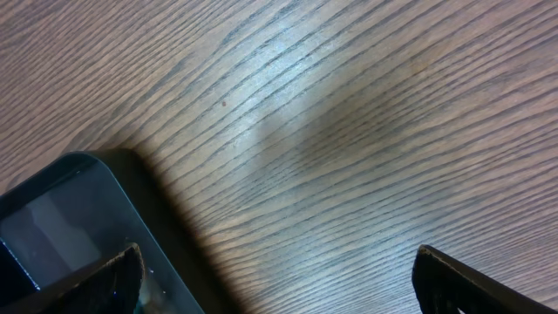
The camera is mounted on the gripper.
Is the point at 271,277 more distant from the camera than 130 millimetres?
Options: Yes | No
Yes

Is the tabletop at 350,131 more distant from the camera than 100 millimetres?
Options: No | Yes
Yes

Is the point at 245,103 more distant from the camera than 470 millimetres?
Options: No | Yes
No

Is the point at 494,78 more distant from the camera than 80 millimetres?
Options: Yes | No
Yes

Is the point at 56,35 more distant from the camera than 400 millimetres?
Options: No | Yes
No

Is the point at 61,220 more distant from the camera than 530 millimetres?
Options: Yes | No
No

